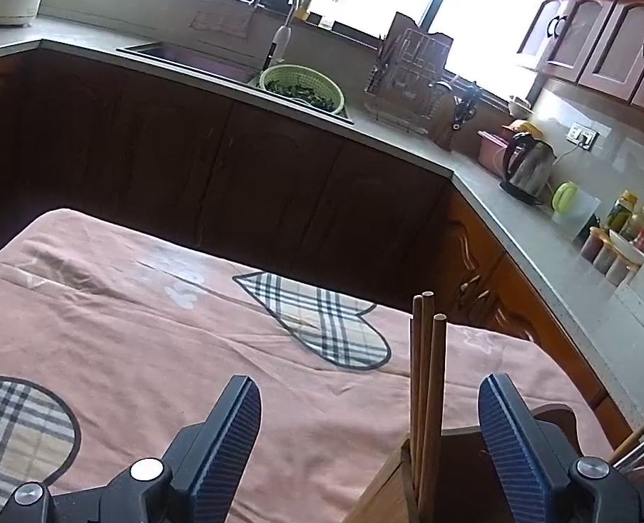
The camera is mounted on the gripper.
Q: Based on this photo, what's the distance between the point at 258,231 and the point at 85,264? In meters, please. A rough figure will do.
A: Roughly 1.06 meters
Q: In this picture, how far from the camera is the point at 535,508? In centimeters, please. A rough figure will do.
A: Roughly 7 centimeters
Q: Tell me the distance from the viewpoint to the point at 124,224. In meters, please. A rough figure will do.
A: Roughly 1.45 meters
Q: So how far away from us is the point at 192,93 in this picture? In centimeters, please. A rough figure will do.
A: Roughly 124 centimeters
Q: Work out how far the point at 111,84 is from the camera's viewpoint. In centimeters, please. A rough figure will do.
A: Roughly 120 centimeters
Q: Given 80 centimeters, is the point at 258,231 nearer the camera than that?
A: No
